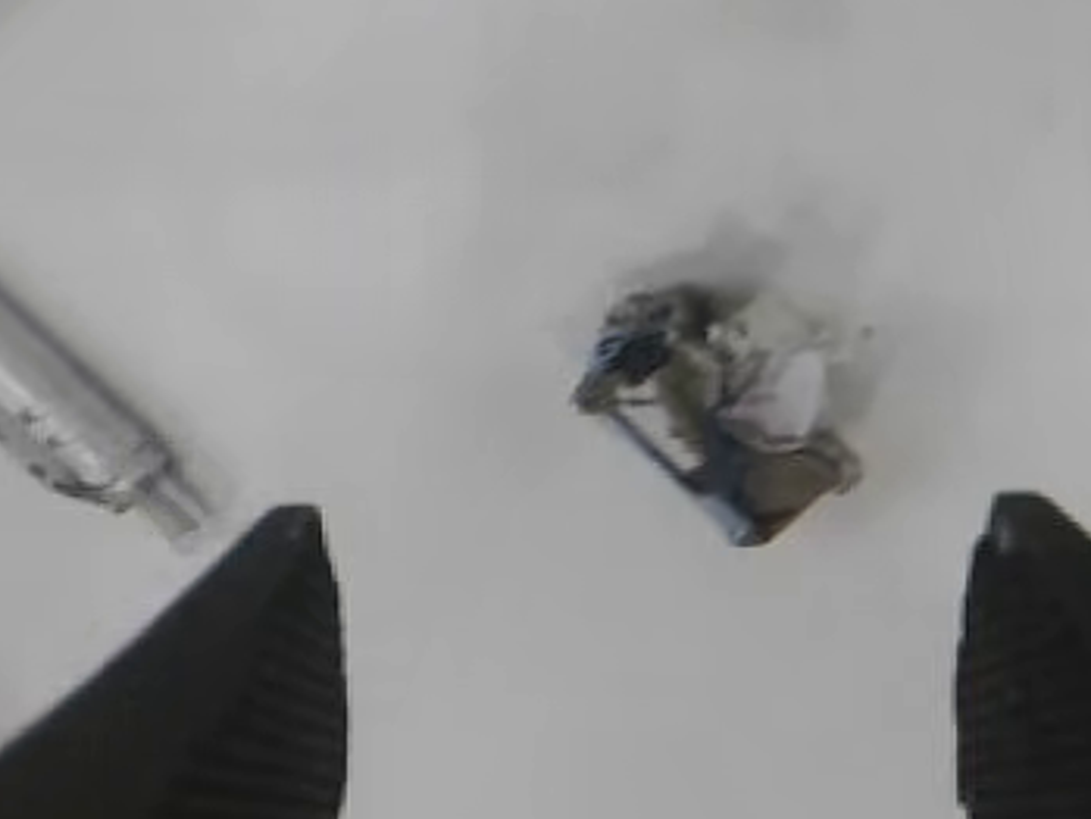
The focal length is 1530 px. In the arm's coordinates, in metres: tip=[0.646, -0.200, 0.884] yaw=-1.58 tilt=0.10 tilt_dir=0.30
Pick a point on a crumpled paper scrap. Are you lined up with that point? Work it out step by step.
Crumpled paper scrap: at (723, 398)
Spot straight below the gripper: (652, 185)
Gap right in the picture ≈ 0.009 m
Gap up in the picture ≈ -0.022 m
Picture right, in the arm's axes = (cos(yaw), sin(yaw)) = (cos(-1.58), sin(-1.58)) = (-0.009, -1.000)
Picture up, in the arm's axes = (-sin(yaw), cos(yaw)) = (1.000, -0.009)
Move = gap right × picture right + gap up × picture up = 0.009 × (-0.009, -1.000) + (-0.022) × (1.000, -0.009) = (-0.022, -0.009) m
Target = tip + move = (0.646, -0.200) + (-0.022, -0.009) = (0.624, -0.209) m
Length of the move = √((-0.022)² + (-0.009)²) = 0.024 m
Lined up (within 0.02 m)? 0.024 ≥ 0.02, so no
